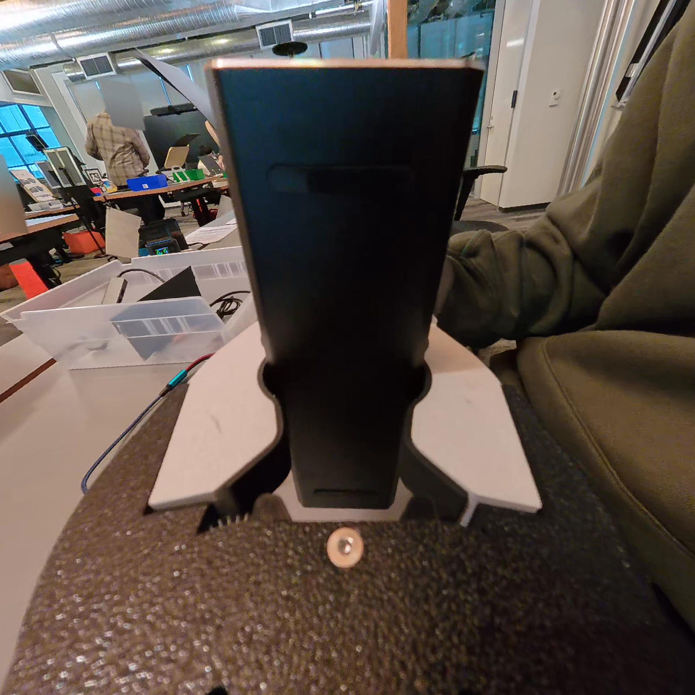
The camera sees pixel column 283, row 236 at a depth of 0.06 m.
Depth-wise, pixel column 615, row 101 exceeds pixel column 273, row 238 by 2.54 m.
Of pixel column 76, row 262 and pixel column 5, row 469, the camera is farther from pixel column 76, row 262.
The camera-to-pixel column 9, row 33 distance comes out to 4.12 m.
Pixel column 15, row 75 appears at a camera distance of 4.98 m.
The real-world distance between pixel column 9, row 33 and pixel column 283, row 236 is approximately 7.66 m.
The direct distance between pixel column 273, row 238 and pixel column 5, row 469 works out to 0.43 m.
